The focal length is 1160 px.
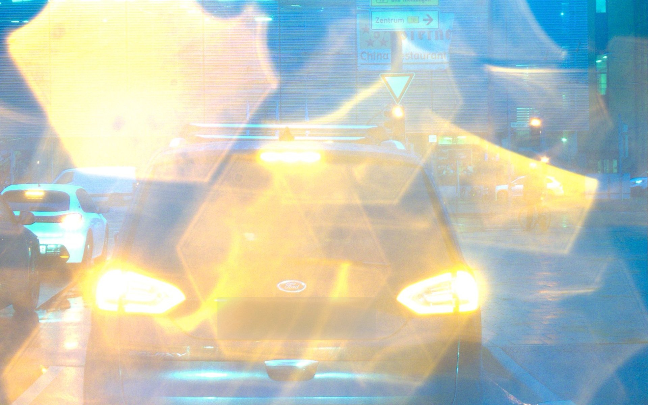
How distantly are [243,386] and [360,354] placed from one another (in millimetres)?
494

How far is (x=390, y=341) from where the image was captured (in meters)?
4.69

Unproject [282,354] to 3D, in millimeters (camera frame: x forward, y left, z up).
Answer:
(4700, 160, -631)

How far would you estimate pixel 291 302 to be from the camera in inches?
186

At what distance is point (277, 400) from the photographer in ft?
15.3

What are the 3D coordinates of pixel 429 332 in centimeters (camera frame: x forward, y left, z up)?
(470, -44, -54)

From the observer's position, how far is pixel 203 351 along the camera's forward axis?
4671mm

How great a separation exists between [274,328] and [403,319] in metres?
0.53

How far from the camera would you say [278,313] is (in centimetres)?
470

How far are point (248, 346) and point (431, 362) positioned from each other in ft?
2.43

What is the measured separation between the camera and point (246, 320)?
4753 mm

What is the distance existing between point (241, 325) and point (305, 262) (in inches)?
14.4

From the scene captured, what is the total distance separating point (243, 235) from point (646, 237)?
69.7 feet

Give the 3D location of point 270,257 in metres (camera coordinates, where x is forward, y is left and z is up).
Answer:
(4.75, 0.21, -0.24)

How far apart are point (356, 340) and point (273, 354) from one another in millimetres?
343

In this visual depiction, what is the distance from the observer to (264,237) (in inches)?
186

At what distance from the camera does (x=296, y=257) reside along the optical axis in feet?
15.6

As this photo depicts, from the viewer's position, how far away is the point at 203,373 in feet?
15.4
